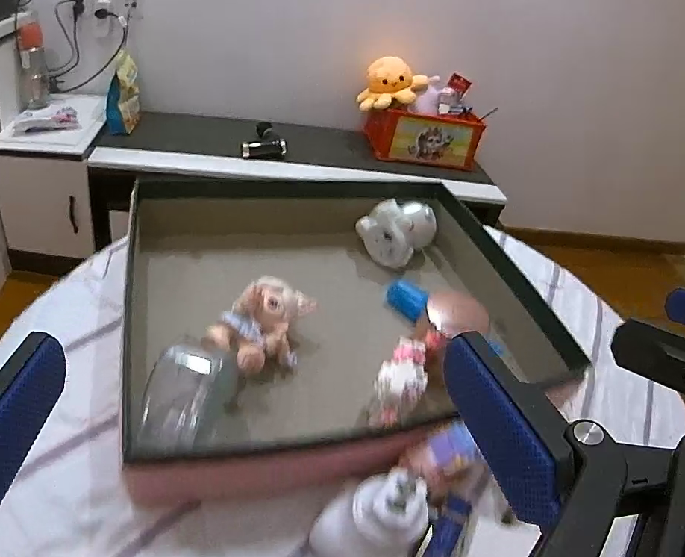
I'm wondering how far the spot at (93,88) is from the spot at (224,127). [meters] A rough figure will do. About 0.45 meters apart.
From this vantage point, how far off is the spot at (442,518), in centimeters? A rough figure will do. Around 23 centimeters.
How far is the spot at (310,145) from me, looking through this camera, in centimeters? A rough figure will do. 130 centimeters.
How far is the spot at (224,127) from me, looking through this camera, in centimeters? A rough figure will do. It's about 128 centimeters away.
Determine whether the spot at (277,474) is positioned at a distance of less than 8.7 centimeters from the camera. No
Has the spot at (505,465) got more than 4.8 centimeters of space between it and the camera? Yes
